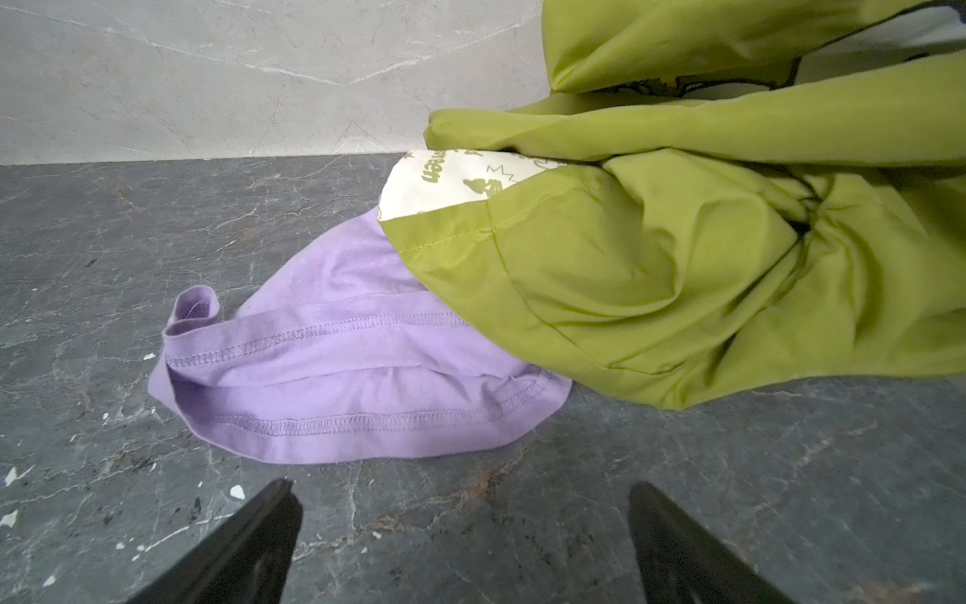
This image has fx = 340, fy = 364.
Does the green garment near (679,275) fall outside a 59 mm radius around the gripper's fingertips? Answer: Yes.
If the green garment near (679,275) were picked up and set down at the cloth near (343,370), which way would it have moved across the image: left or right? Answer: left
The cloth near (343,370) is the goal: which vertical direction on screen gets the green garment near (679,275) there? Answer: down
